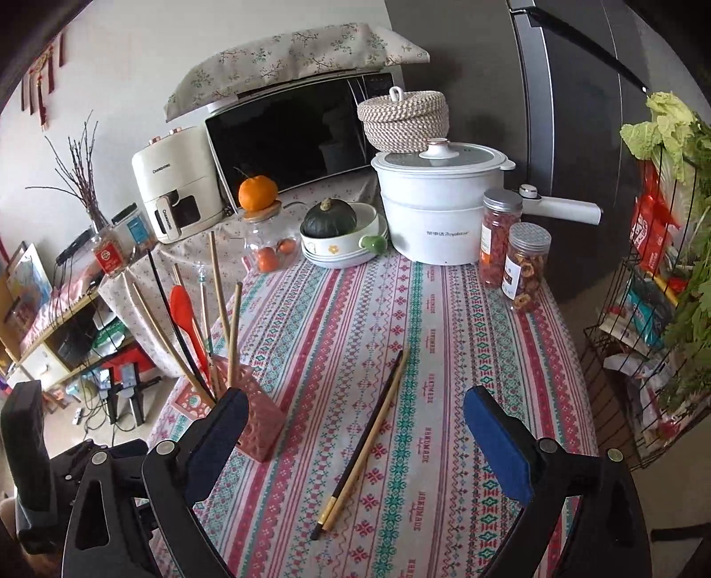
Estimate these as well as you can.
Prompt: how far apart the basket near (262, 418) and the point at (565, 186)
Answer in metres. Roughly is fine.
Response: Approximately 0.69 m.

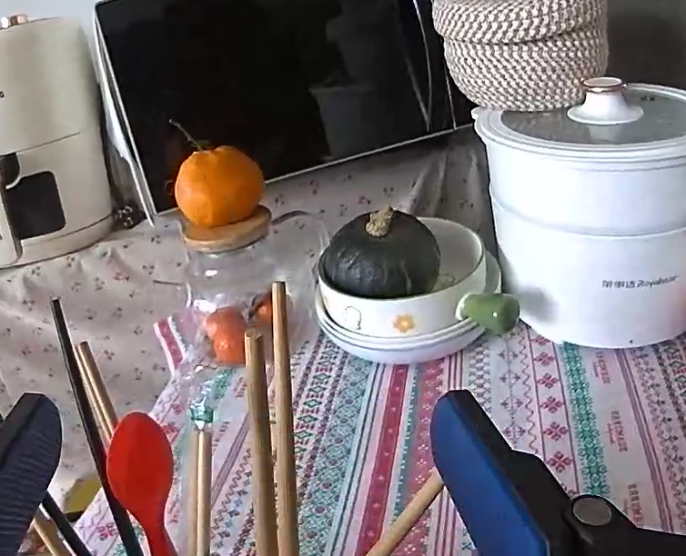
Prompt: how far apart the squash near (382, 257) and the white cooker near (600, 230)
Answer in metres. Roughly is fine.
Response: Approximately 0.18 m.

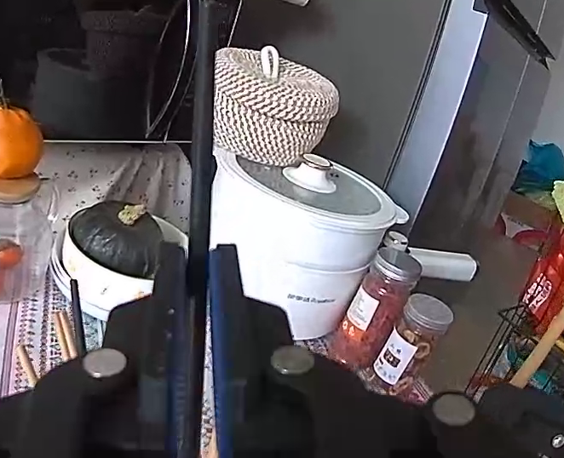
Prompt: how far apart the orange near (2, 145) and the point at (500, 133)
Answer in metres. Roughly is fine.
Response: Approximately 0.99 m.

